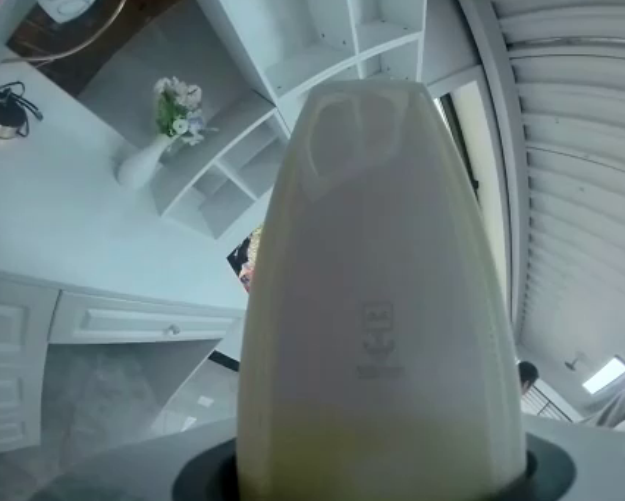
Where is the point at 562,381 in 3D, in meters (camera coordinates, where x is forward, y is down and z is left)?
(1.565, 1.853, -3.655)

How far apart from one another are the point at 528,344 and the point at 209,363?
4.74 m

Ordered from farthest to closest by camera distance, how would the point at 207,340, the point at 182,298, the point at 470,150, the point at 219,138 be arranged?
1. the point at 470,150
2. the point at 207,340
3. the point at 219,138
4. the point at 182,298

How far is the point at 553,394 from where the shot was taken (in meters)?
1.52

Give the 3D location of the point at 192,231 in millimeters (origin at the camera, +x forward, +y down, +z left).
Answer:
(821, -78, 440)

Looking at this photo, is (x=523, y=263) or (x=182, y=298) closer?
(x=182, y=298)

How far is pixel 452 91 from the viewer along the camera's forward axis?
133.8 centimetres

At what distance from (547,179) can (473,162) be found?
0.67 metres

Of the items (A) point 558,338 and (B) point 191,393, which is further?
(A) point 558,338

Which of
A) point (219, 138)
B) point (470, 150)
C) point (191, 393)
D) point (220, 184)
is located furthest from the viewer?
point (470, 150)

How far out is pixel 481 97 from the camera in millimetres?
1137

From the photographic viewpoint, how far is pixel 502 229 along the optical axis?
66.80 inches

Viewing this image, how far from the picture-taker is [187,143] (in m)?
0.76

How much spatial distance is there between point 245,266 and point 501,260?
2.62m

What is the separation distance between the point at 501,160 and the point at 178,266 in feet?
7.06

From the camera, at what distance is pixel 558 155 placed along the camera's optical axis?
3.222ft

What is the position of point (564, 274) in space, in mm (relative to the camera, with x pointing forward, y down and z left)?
(1385, 119, -2600)

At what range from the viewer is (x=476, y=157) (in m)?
1.53

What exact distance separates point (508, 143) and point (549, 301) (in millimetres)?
2179

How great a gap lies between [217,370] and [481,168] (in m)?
2.64

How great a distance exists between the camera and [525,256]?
1816 mm

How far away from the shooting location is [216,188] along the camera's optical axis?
1.01 metres

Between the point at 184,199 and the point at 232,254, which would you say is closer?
the point at 184,199
